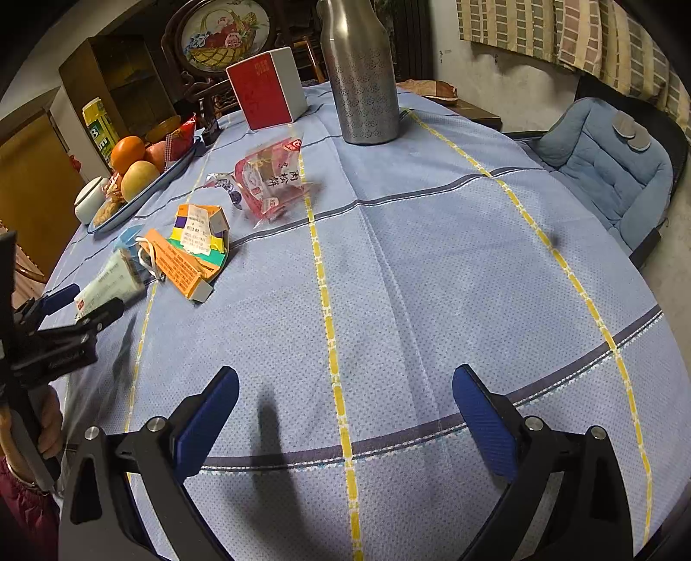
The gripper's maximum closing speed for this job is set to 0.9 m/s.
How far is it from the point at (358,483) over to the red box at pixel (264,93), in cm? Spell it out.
Fifty-one centimetres

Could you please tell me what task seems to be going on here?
Grippers appear to be handling or tidying items on a table covered with a cloth.

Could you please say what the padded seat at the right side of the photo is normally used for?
It is normally used for sitting on.

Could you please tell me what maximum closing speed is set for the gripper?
It is 0.9 m/s.

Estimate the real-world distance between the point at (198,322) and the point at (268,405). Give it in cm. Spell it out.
Eight centimetres

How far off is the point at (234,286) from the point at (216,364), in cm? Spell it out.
Six centimetres

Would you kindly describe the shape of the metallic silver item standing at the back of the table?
It is a tall, rounded cylinder that narrows towards the top.

